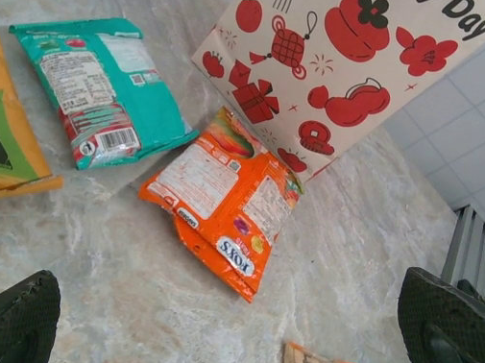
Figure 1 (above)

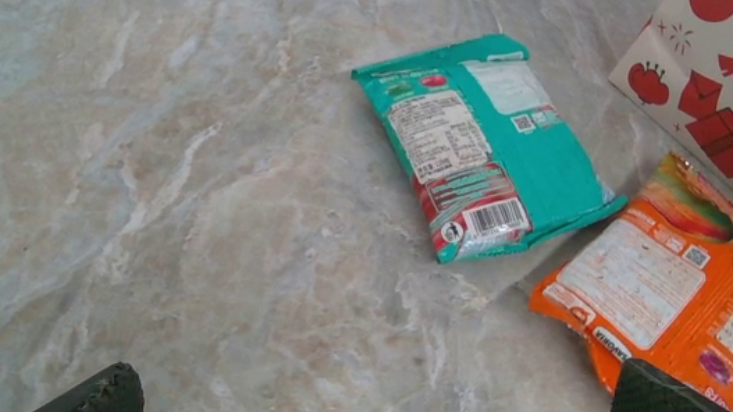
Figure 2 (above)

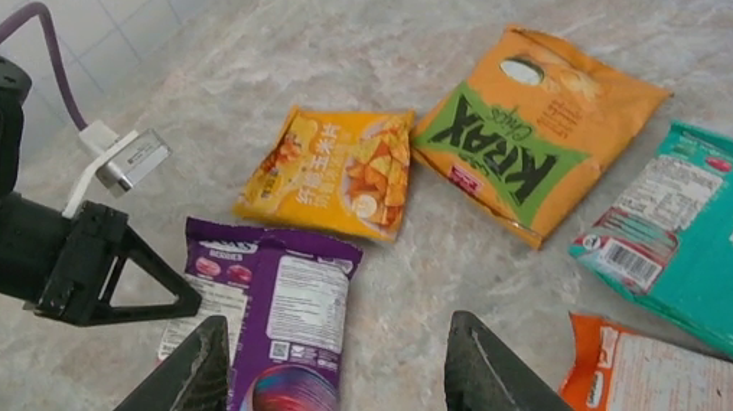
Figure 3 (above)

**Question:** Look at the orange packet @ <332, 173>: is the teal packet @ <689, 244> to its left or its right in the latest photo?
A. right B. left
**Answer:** A

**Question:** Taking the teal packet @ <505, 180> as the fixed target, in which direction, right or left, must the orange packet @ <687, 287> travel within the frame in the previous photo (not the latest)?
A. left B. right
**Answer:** A

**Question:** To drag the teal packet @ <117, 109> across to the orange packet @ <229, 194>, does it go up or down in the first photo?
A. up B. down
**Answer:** B

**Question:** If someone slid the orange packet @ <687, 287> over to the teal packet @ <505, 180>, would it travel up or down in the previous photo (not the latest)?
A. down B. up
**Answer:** B

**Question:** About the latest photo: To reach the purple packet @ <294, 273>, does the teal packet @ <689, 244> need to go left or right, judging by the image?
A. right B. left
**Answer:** B

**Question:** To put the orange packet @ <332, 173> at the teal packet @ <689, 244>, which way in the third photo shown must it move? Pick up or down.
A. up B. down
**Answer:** B

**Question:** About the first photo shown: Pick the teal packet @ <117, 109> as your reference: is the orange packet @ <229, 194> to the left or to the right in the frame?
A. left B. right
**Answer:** B

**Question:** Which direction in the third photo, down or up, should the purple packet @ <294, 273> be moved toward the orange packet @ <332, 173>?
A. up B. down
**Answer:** A

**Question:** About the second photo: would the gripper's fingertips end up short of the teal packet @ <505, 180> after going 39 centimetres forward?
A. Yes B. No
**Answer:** B

